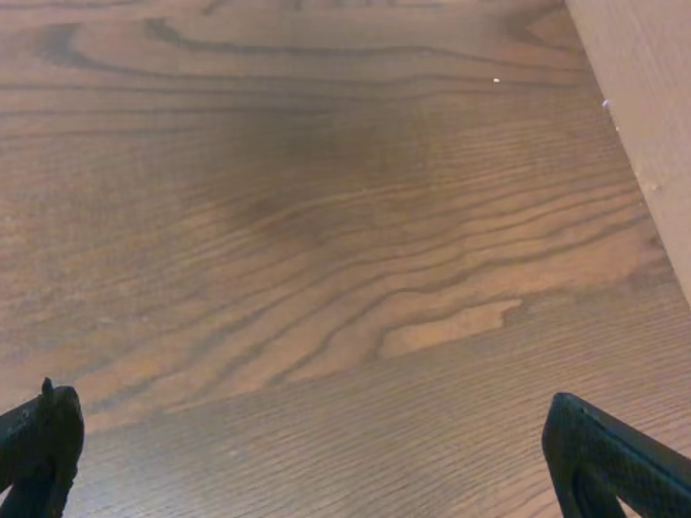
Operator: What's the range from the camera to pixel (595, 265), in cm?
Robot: 39.8 centimetres.
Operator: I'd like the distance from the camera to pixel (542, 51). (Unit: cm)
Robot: I'd say 44.1 centimetres.
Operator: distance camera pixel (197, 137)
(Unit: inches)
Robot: Roughly 13.0 inches from the viewpoint.
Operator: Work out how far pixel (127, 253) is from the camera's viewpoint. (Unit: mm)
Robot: I'd say 299 millimetres.
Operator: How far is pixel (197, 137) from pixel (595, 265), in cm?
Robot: Close to 33.2 centimetres.
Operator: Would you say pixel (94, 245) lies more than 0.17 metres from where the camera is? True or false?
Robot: true
